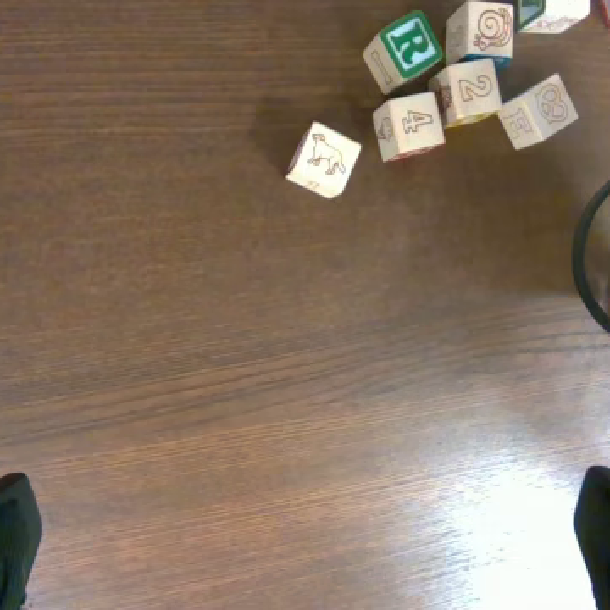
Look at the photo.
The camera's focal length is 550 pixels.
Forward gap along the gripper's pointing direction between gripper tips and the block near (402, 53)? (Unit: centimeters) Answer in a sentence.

Counting only the direction the gripper points, the block near (402, 53) is ahead of the jaw tips by 27 centimeters.

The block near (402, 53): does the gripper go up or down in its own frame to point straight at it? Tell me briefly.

Shift up.

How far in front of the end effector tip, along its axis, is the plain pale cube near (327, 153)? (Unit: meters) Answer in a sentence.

Counting only the direction the gripper points, the plain pale cube near (327, 153) is ahead of the jaw tips by 0.24 meters.

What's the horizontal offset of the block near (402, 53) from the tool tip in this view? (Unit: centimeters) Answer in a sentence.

Relative to the jaws, the side-to-side position of the block near (402, 53) is 5 centimeters right.

